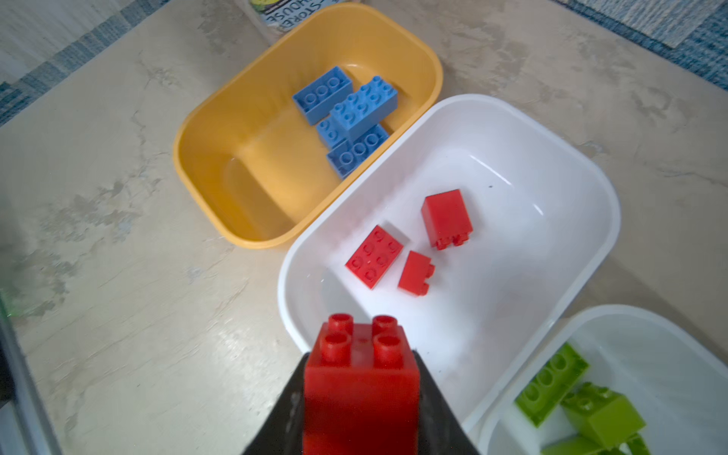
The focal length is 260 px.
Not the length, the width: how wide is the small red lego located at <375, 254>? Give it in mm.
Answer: Approx. 31mm.
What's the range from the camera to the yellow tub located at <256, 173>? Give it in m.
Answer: Approx. 0.293m.
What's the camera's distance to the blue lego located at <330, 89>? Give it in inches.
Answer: Approx. 11.5in.
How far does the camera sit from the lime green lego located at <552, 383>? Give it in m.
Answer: Approx. 0.201m.
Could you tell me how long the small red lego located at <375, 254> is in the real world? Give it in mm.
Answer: Approx. 46mm.
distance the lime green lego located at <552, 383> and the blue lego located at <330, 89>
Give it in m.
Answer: Approx. 0.333m.
